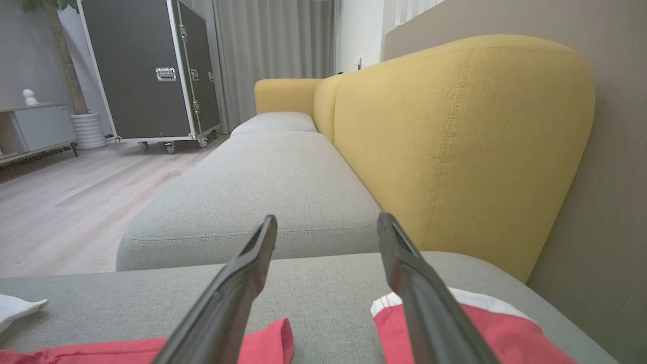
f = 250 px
distance from the black wheeled case at pixel x=147, y=71 to the spot at pixel x=112, y=81 is roughly 0.314 m
A straight line from the spot at pixel x=219, y=16 to the yellow backrest at pixel x=454, y=141 would be 3.477 m long.
Of the spot at pixel x=350, y=211 and the yellow backrest at pixel x=454, y=141, the one farther from the camera is the spot at pixel x=350, y=211.
When the spot at pixel x=219, y=16 and the black wheeled case at pixel x=147, y=71 are compared by camera distance, the farther is the spot at pixel x=219, y=16.
Seen from the camera, the spot at pixel x=112, y=81 lies at a depth of 2.016 m.
Along the camera's viewing axis, the spot at pixel x=203, y=246 is 0.455 m out.
The z-distance from the camera to the spot at pixel x=258, y=161 is 0.777 m.
